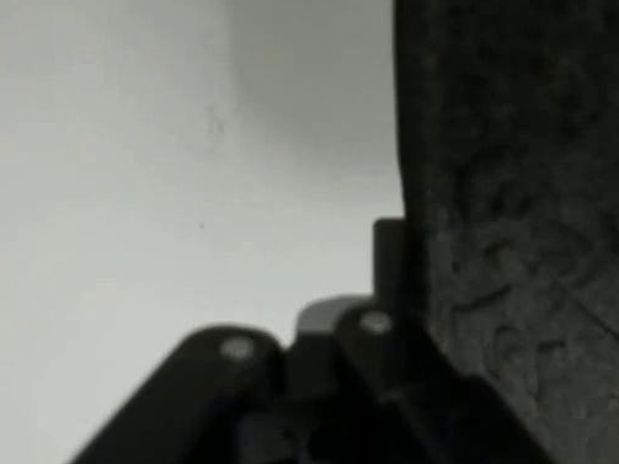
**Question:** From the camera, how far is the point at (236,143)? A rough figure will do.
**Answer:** 28 cm

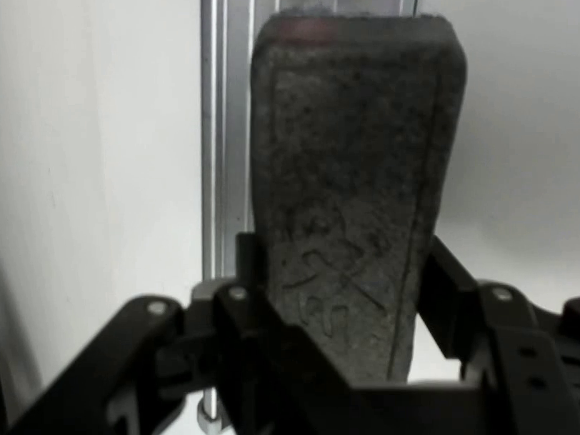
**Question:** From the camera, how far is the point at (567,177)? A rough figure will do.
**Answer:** 17 cm

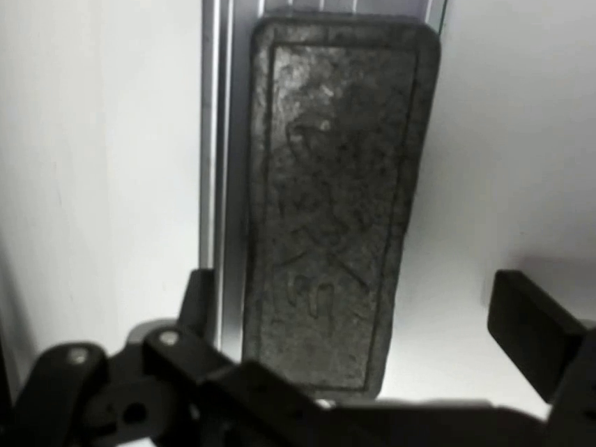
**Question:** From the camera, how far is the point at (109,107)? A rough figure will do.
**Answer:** 38 cm

